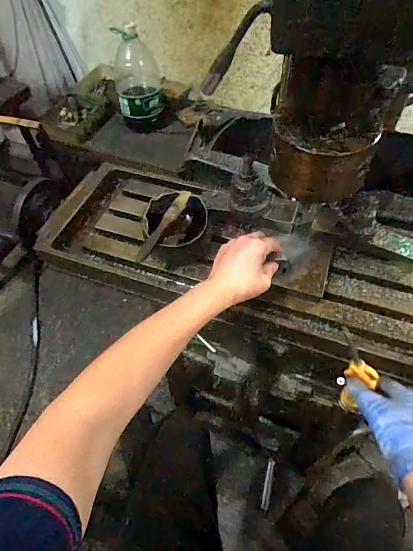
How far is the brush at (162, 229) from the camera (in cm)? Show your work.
Edge pixels: (188, 192), (136, 263)
True size parallel to the image plane ≈ 13.4 cm
Size in the image = √((188 − 136)² + (263 − 192)²) = 88 px
Focal length ≈ 360 px
Distance from the camera = focal length × true size ÷ size in the image = 360 × 13.4 ÷ 88 = 54.8 cm
